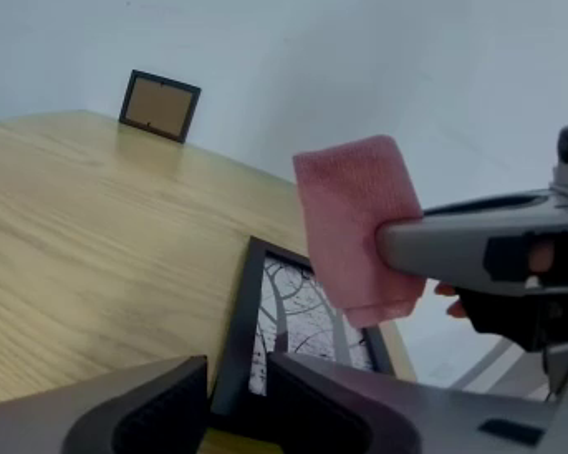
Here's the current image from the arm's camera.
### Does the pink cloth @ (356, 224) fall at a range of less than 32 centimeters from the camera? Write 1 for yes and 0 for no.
1

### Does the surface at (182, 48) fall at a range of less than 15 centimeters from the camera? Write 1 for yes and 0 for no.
0

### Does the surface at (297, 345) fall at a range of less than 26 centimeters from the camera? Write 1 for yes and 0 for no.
1

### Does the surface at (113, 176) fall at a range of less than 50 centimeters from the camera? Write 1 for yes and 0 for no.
1

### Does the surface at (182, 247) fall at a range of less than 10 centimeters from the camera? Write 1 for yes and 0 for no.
0

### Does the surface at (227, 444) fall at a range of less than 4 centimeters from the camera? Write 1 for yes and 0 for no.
0

